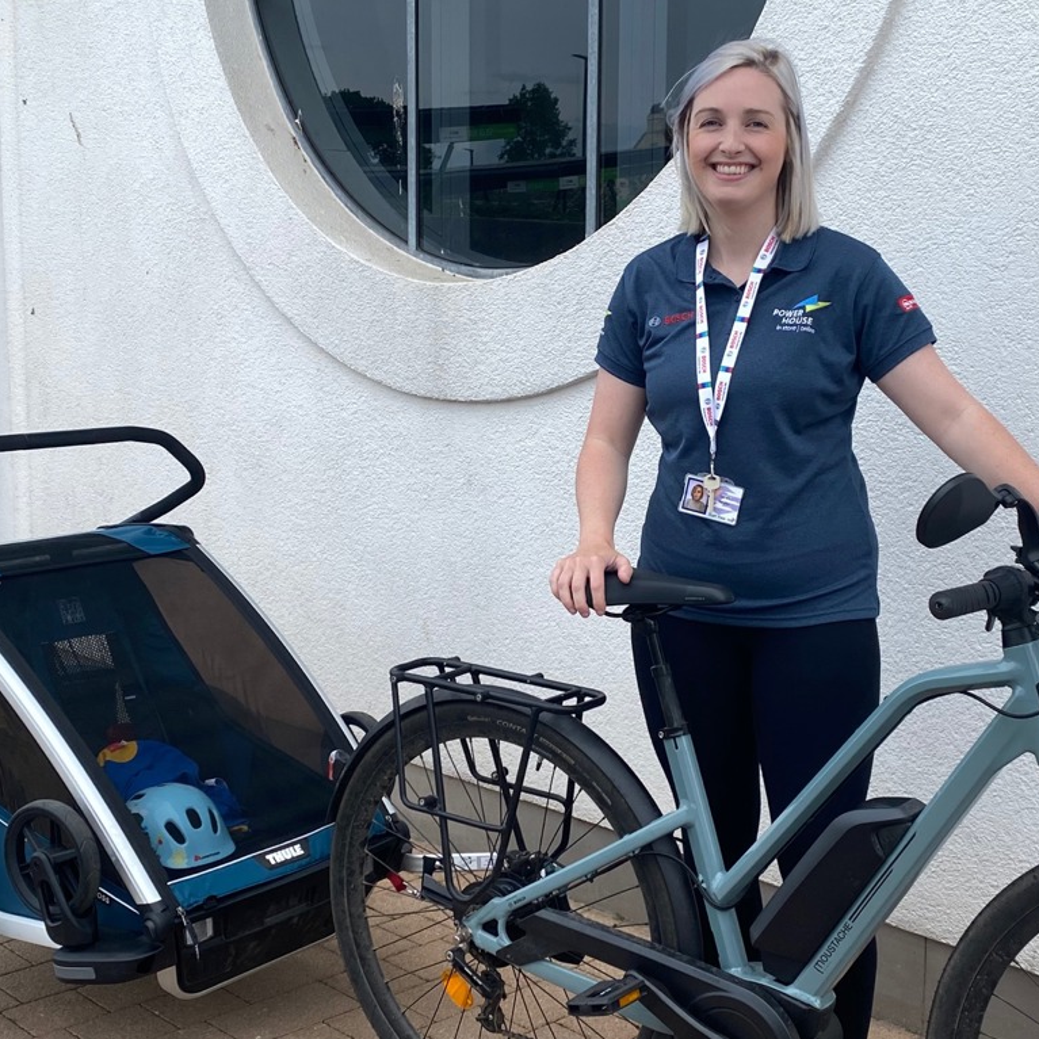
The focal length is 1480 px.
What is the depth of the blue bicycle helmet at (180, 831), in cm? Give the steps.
Endpoints: (159, 784), (205, 865)
Real span ~ 18.5 cm
Apparent span = sqrt((205 - 159)**2 + (865 - 784)**2) = 93 px
Depth = focal length * real span / apparent span = 1480 * 18.5 / 93 = 294.4 cm
